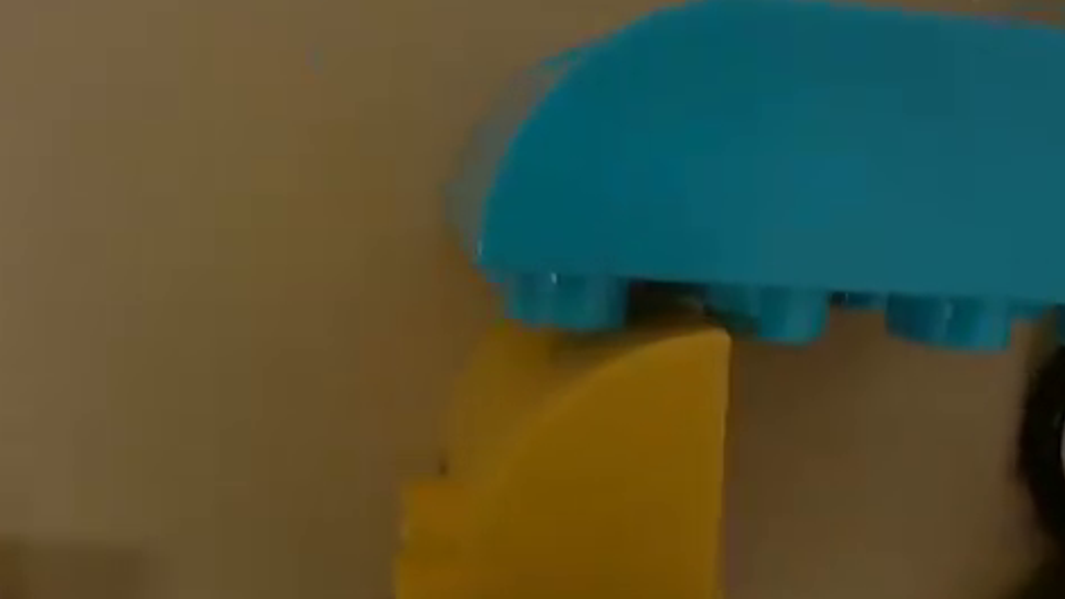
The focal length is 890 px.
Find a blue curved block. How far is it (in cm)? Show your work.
Position in the image: (989, 172)
Edge pixels: (836, 291), (854, 4)
Size in pixels = √((854 - 836)² + (291 - 4)²) = 288 px
Real size ≈ 2.1 cm
Distance from the camera = focal length × real size / size in pixels = 890 × 2.1 / 288 = 6.5 cm
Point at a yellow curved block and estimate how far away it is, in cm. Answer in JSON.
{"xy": [557, 561], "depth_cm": 7.0}
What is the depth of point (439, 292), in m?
0.094
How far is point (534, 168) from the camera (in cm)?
6.3
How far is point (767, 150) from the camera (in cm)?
6.4
